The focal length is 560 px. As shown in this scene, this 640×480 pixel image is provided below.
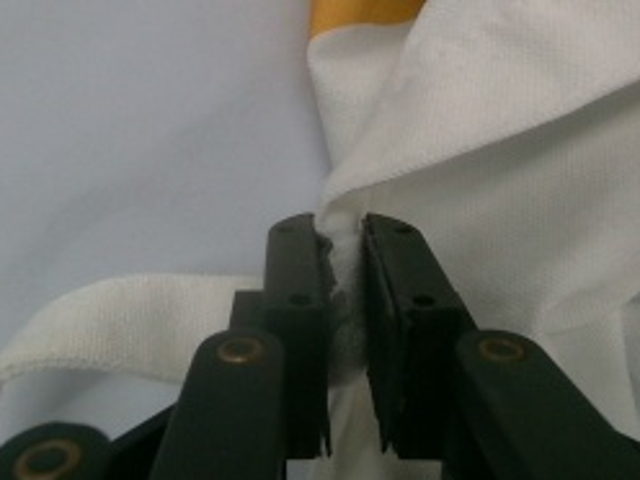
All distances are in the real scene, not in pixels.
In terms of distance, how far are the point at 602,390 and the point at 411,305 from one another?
5.2 cm

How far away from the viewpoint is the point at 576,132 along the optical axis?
0.319 feet

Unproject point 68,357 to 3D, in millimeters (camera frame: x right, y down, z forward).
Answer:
(-42, 19, 90)

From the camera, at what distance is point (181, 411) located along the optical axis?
0.200 feet

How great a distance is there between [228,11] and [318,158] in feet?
0.15

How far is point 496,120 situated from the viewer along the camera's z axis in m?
0.09

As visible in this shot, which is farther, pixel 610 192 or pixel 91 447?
pixel 610 192

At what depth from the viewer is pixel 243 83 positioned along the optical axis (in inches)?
5.82

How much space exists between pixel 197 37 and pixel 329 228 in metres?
0.07

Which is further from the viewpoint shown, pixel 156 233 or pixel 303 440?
pixel 156 233

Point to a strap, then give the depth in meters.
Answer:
(114,331), 0.095 meters

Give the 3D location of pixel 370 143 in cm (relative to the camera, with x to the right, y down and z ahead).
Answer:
(0.9, -1.7, 9.9)

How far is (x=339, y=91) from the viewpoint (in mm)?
126

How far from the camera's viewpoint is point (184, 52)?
146mm

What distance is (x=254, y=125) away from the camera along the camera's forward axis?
14.7 cm

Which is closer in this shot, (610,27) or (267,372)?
(267,372)

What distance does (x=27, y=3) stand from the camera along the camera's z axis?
14.0 centimetres

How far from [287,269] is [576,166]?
5.2 centimetres
